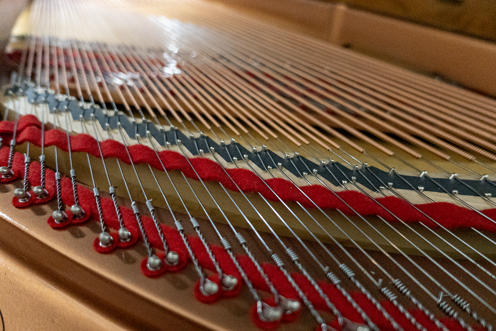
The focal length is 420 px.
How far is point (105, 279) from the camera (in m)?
0.225
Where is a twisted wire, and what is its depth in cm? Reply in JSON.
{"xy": [319, 291], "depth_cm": 21.7}
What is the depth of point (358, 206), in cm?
27.7
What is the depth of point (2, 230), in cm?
26.3
